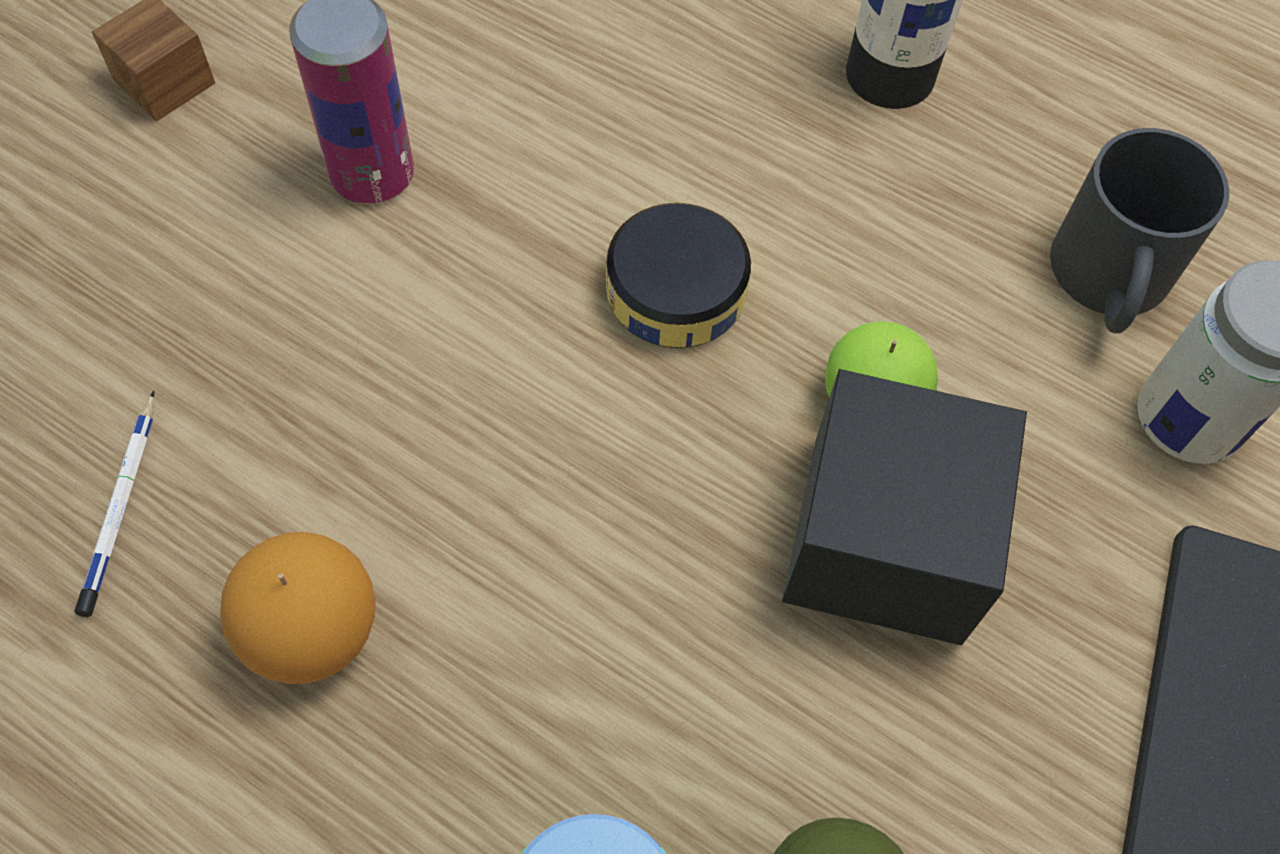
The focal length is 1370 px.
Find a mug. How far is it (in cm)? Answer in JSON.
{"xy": [1152, 198], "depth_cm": 83.8}
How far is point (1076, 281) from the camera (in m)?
0.826
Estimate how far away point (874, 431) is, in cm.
69.7
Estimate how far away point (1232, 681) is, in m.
0.719
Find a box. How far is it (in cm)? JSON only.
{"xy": [907, 508], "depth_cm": 67.8}
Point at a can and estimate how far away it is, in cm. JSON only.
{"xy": [677, 274], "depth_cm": 79.5}
